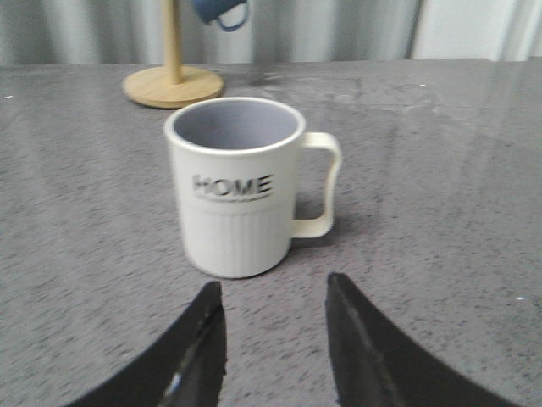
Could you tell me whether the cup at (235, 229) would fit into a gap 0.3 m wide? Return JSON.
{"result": true}

